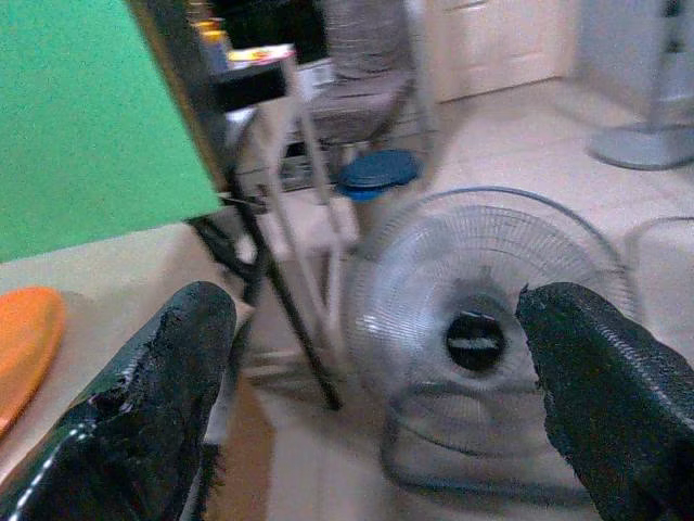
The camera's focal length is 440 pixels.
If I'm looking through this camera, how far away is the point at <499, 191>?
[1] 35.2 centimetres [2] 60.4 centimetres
[2]
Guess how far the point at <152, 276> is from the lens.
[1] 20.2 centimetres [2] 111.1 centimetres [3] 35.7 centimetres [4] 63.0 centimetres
[3]
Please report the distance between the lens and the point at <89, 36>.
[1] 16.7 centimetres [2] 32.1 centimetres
[2]
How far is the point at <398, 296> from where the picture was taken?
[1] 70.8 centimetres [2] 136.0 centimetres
[1]
